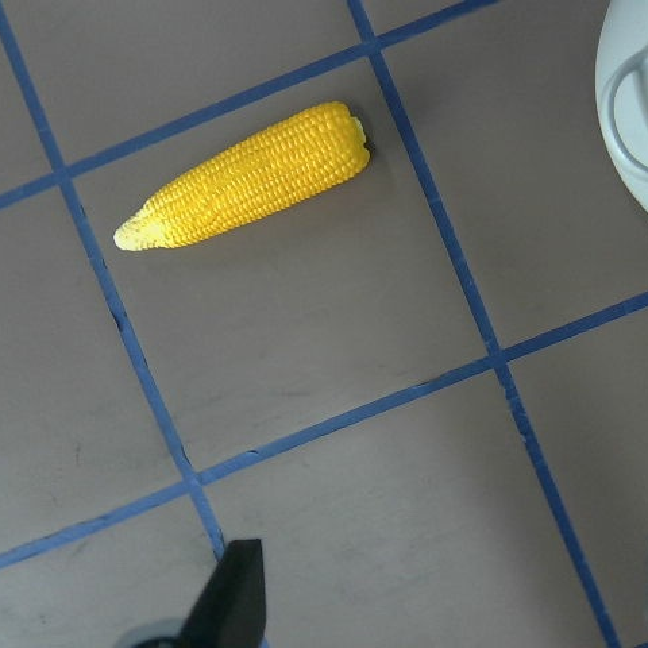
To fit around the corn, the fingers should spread 5 centimeters.
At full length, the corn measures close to 18 centimeters.
